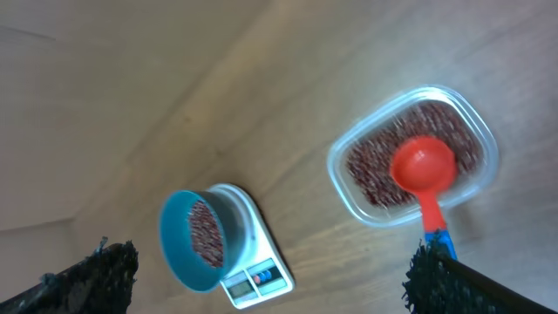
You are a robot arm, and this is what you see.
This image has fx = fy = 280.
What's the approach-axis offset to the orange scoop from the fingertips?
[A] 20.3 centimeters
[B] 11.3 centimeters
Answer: A
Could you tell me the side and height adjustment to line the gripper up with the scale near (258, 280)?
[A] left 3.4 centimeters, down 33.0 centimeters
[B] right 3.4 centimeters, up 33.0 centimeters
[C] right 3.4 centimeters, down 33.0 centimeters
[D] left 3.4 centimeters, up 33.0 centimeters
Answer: A
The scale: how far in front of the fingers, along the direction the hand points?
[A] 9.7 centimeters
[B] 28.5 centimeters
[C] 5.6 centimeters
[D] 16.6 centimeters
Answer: B
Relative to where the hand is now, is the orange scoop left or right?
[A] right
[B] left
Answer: A
